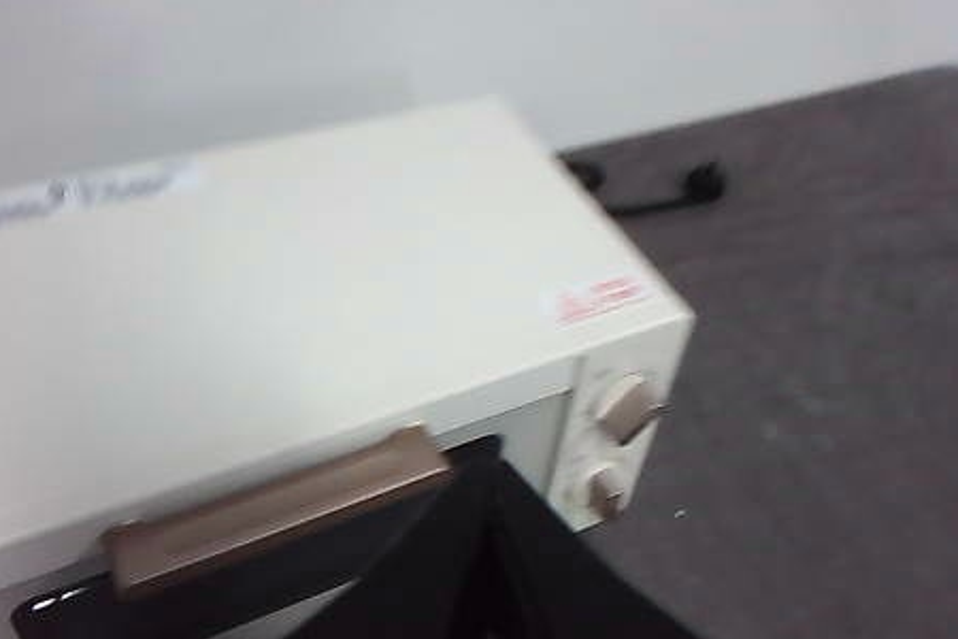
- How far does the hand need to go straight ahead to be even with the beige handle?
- 226 mm
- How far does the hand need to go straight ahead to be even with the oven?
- 285 mm
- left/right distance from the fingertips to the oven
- 101 mm left
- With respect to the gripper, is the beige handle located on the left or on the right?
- left
